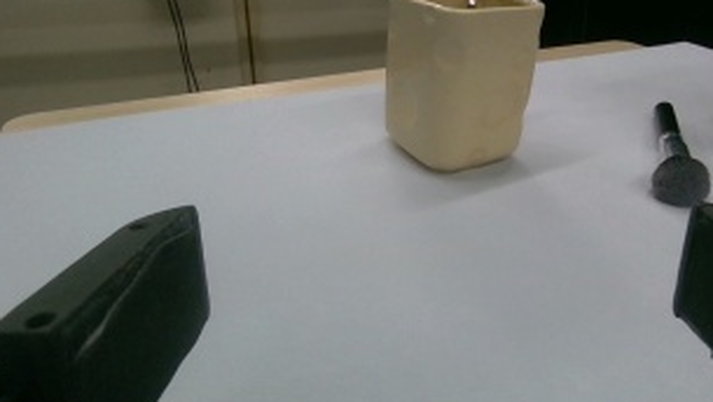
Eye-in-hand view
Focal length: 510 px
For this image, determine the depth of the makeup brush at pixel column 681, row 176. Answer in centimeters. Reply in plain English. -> I'd say 32.0 centimetres.
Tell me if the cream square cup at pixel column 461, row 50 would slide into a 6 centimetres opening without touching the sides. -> no
